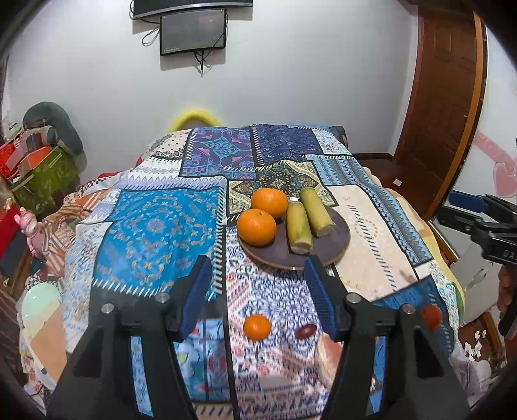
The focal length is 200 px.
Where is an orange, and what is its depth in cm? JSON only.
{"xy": [270, 200], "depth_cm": 34.1}
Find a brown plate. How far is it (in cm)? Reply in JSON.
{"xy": [329, 248], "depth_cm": 30.3}
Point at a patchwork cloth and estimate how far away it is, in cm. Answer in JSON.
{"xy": [173, 209], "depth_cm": 35.8}
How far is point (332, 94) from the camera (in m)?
1.332
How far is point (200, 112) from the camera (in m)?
1.165
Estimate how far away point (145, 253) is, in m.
0.273
